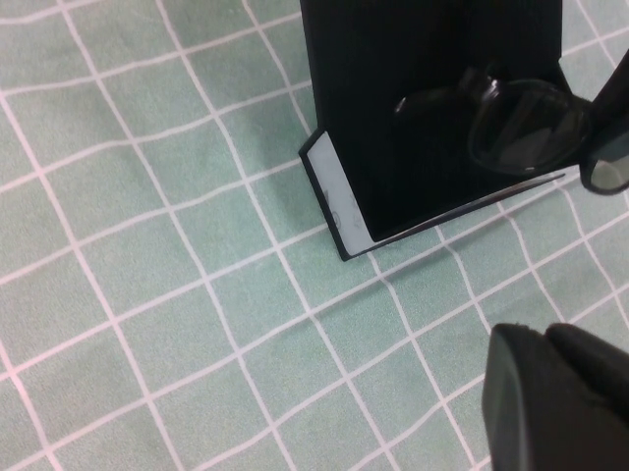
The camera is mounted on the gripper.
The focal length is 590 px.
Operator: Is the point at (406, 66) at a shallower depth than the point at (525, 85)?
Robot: nope
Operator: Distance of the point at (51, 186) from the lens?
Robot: 11.4 in
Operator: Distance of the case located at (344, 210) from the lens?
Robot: 12.0 in
